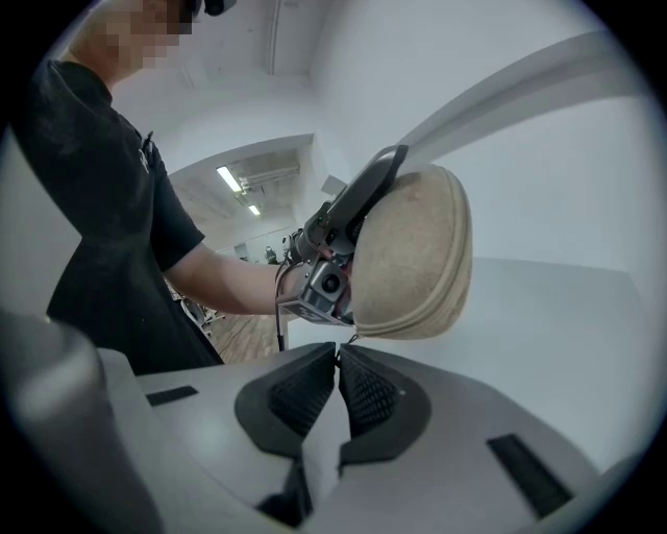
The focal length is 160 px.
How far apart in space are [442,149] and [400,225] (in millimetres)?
1030

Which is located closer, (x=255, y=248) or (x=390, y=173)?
(x=390, y=173)

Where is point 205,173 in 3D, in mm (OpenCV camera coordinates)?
(-3143, -2328, 2808)

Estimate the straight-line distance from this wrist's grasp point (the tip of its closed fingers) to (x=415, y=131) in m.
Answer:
1.054

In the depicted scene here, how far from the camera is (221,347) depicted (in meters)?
2.247

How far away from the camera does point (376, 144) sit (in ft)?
2.978

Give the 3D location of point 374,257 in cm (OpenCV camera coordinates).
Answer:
(2.2, -0.7, 8.9)

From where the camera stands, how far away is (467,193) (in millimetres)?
640

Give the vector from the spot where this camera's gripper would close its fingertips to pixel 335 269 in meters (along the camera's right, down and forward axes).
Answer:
(0.006, -0.053, 0.039)

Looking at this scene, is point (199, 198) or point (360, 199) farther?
point (199, 198)

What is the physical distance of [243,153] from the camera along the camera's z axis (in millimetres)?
1294

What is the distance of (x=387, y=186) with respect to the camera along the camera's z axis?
0.099 meters

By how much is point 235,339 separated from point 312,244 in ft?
10.208

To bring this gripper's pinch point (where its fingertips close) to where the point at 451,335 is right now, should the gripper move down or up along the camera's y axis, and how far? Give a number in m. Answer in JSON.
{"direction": "down", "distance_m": 0.115}

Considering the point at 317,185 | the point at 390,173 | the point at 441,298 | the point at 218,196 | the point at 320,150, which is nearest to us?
the point at 441,298

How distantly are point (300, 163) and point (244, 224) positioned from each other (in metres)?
3.237

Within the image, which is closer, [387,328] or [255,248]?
[387,328]

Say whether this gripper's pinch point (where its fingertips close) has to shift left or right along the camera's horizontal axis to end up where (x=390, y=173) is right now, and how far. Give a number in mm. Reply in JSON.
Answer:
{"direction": "right", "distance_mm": 43}

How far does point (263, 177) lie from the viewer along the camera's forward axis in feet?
10.932

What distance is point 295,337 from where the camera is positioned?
0.584m

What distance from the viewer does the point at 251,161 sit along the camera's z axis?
293.2 cm

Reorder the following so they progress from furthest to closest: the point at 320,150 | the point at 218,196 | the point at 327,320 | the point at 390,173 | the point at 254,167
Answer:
the point at 218,196
the point at 254,167
the point at 320,150
the point at 327,320
the point at 390,173

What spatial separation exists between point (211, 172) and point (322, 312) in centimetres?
472.0

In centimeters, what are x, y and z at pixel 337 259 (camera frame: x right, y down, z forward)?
(0.1, -1.1, 16.3)

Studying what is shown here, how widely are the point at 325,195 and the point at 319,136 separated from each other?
1051 millimetres

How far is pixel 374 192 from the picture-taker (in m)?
0.104

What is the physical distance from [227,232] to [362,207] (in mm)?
6254
